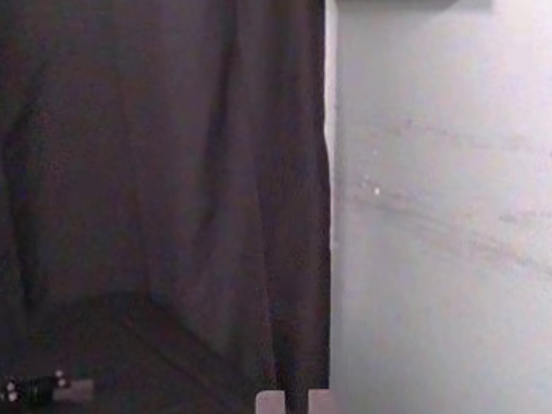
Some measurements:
Q1. Which object, the point at (x=502, y=275) or the point at (x=155, y=139), has more distance to the camera?
A1. The point at (x=155, y=139) is the farther one.

Q2. How far back from the lens is the point at (x=299, y=176)? No need to be exact.
A2. It's 102cm away.

Q3. At what distance from the camera does the point at (x=176, y=26) appear? No need to be exact.
A3. Close to 92cm.

Q4. Estimate the distance from the camera to the point at (x=457, y=130). No need to be exact.
A4. Maybe 84cm.

Q5. How far off is the point at (x=457, y=130) from the point at (x=502, y=275)? No need to be exact.
A5. Looks like 20cm.

Q6. For this image, determine the depth of the point at (x=370, y=109). No need to be exact.
A6. Approximately 95cm.

Q7. Can you tell if the point at (x=116, y=256) is more than 80cm away from the camera? Return a boolean.
A7. True

Q8. Calculate the distance from the point at (x=176, y=26) to the point at (x=155, y=139). No need to be exact.
A8. Estimated: 18cm.

